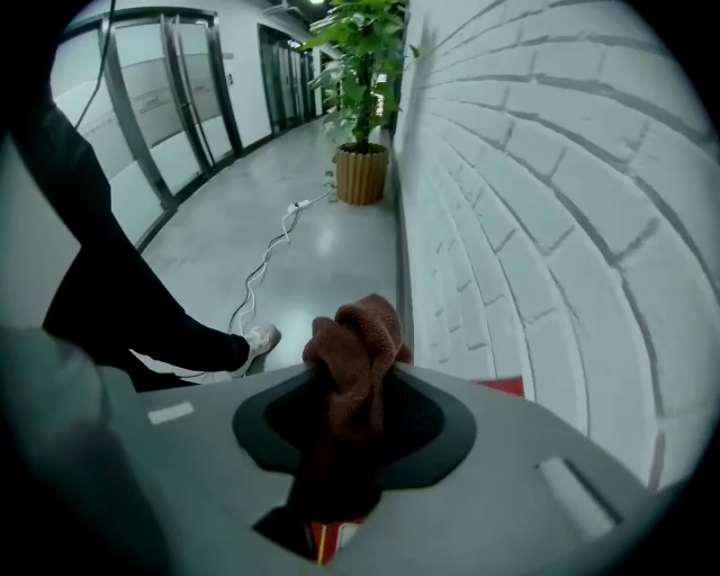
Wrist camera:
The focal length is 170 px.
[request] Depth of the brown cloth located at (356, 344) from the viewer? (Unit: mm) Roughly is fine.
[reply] 99
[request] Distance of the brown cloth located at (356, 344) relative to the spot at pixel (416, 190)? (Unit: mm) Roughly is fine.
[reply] 786
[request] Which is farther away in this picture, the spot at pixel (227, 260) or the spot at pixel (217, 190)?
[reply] spot at pixel (217, 190)
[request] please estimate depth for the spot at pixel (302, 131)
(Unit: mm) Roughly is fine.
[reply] 2942
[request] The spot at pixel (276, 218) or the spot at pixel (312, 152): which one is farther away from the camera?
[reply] spot at pixel (312, 152)
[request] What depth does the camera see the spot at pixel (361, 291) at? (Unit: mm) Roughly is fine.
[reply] 785
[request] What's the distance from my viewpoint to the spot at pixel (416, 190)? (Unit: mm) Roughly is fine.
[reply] 685
